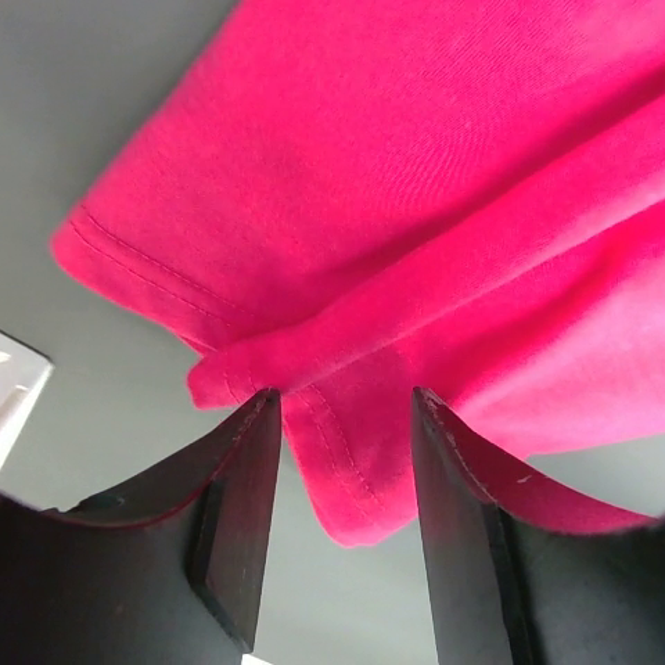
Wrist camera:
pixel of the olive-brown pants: No olive-brown pants visible.
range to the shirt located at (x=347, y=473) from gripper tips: 3.1 centimeters.
